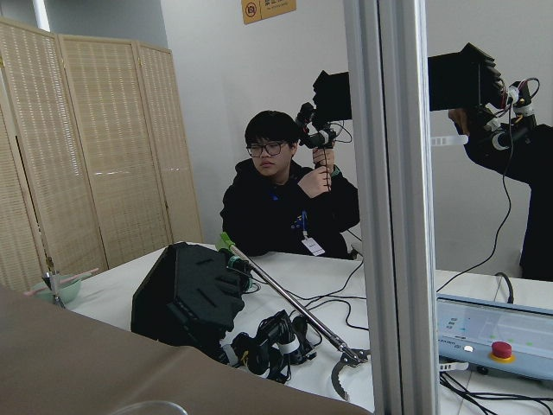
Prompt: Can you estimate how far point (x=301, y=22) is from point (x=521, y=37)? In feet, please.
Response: 4 feet.

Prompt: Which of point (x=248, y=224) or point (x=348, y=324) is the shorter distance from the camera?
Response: Point (x=348, y=324).

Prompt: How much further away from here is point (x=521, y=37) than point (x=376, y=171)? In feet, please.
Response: 5 feet.

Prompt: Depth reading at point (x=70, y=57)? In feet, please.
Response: 6 feet.

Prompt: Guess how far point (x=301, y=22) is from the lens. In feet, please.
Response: 8 feet.

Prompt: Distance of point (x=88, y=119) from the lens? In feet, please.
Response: 6 feet.

